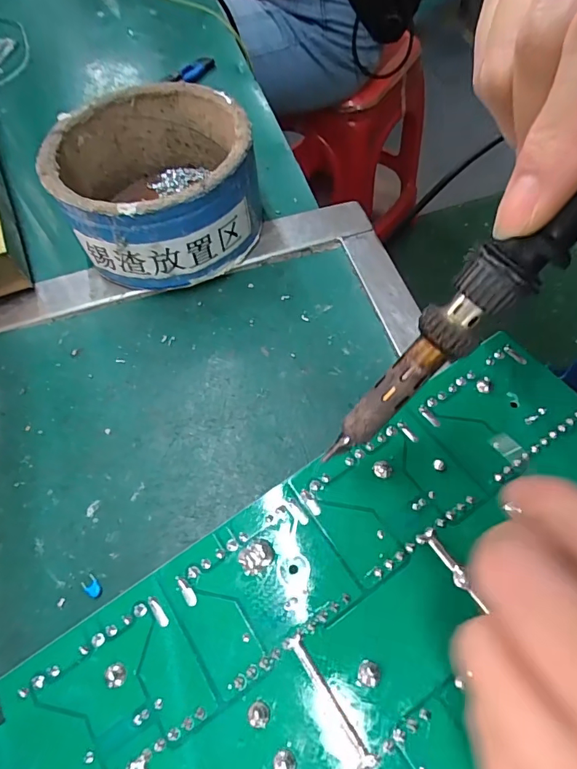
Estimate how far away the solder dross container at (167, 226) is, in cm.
29.7
